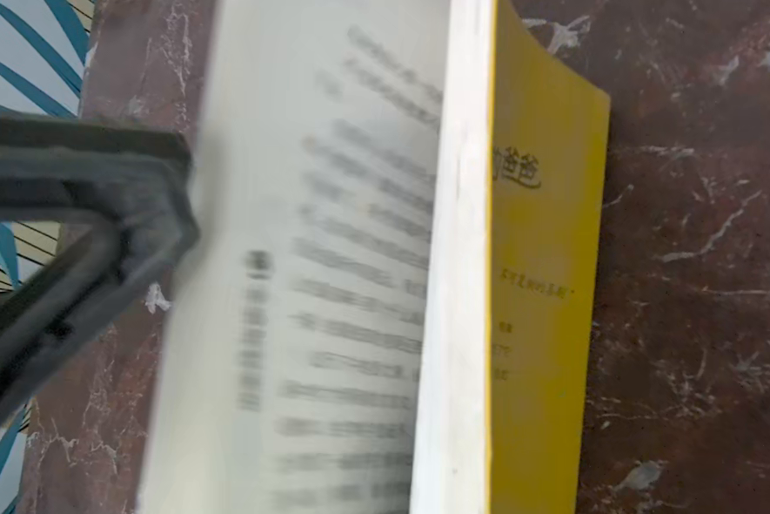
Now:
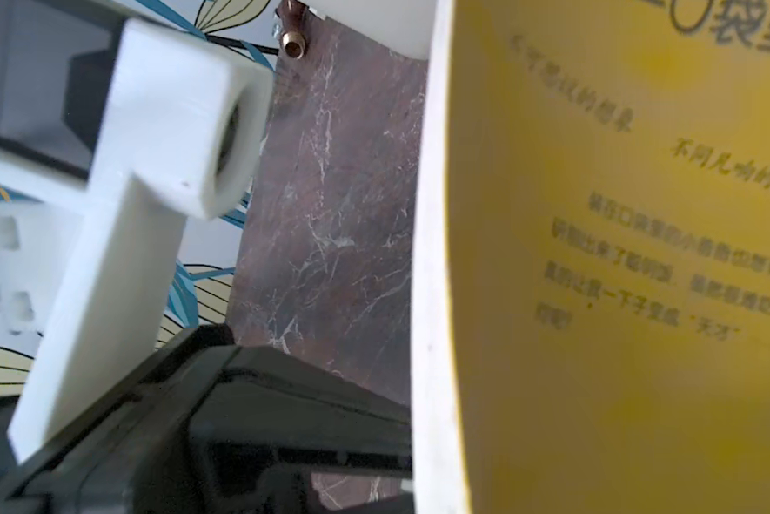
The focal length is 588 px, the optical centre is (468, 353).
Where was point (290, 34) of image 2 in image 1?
out of view
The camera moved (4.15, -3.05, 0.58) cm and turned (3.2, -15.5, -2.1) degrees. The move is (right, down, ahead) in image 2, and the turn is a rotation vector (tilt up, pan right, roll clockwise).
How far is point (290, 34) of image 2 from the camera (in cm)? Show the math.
In image 1: out of view, so can't triangulate
Estimated depth ≈ 61.9 cm
